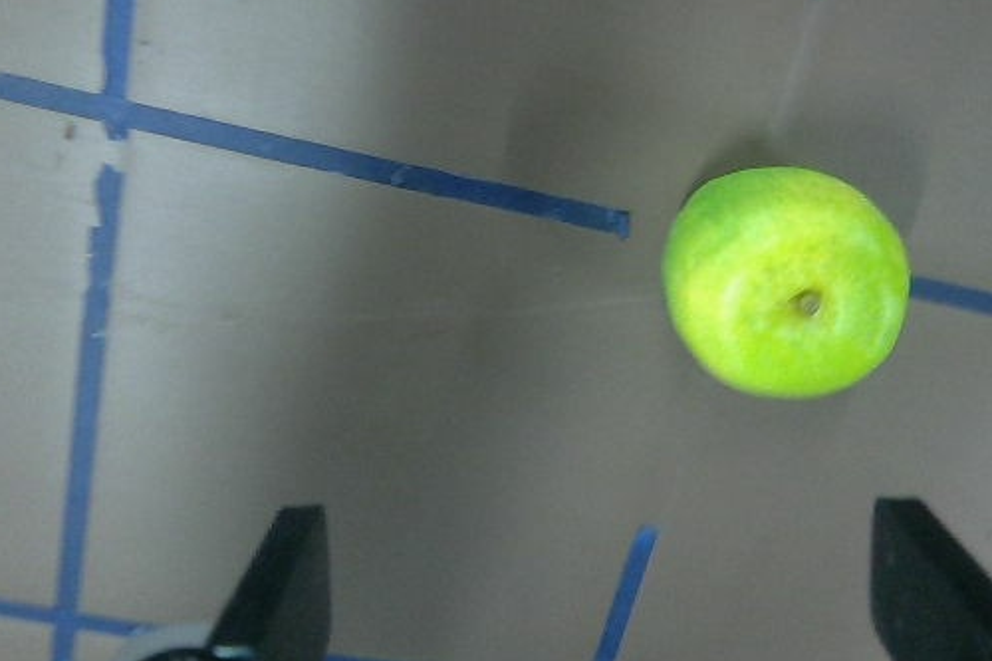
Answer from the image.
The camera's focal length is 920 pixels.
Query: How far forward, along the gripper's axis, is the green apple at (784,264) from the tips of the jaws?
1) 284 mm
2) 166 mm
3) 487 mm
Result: 2
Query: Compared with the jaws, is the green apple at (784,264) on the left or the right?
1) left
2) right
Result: 2
